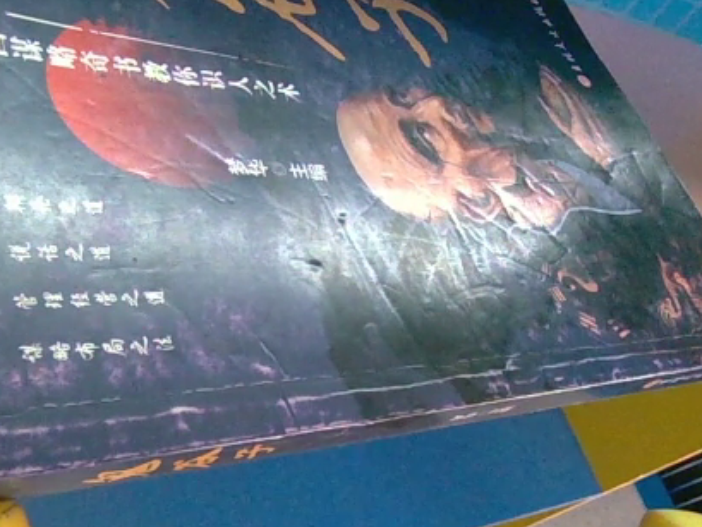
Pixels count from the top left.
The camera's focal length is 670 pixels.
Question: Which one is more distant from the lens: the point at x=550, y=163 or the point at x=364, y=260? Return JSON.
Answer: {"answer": "point at x=550, y=163"}

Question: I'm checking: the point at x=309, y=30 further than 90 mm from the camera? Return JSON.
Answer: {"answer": true}

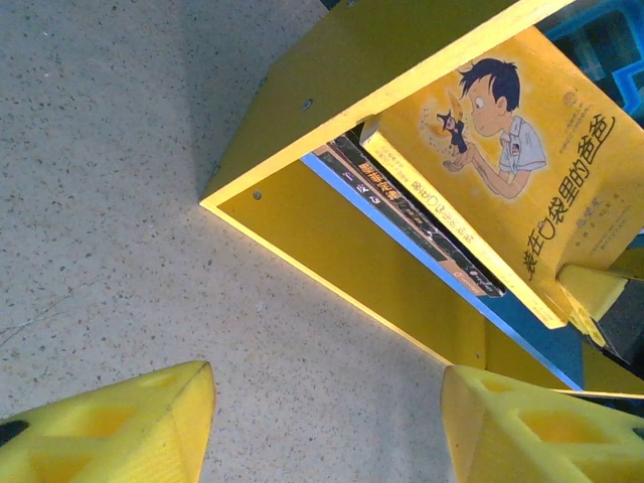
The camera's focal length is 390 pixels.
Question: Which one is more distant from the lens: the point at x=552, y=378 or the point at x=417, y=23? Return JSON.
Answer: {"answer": "point at x=552, y=378"}

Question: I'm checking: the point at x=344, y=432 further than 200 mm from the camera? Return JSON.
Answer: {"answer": true}

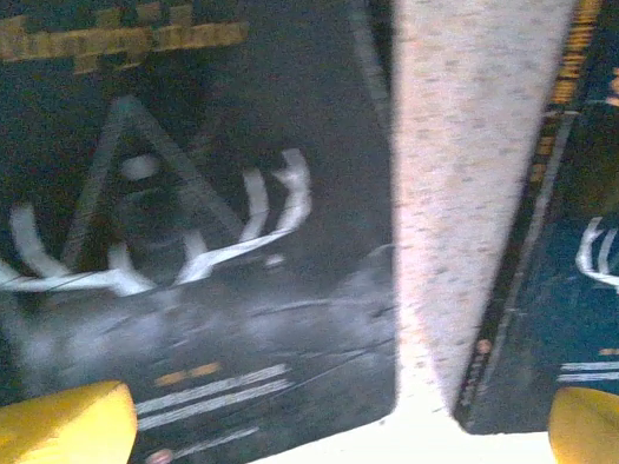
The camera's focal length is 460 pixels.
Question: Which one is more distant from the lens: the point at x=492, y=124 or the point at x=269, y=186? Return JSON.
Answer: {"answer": "point at x=492, y=124"}

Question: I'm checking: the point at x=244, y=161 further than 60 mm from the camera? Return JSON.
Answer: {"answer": true}

